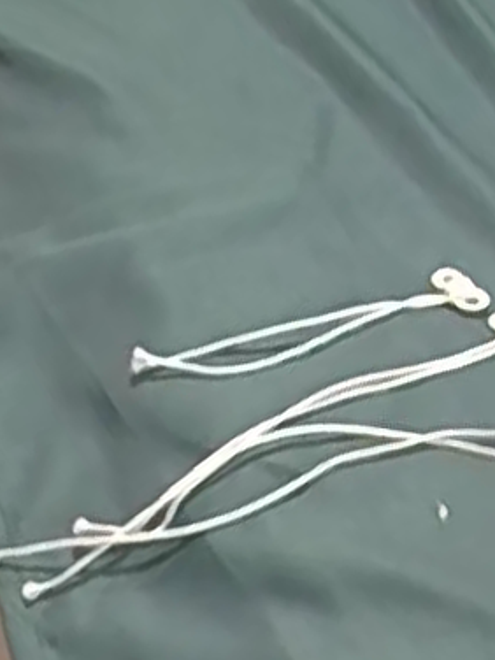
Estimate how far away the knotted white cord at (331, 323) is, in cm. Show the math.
Edges: (133, 375), (478, 285)
Physical size ≈ 12.3 cm
Size in pixels = sqrt((478 - 133)^2 + (375 - 285)^2) = 357 px
Focal length ≈ 1170 px
Distance = focal length * physical size / size in pixels = 1170 * 12.3 / 357 = 40.3 cm
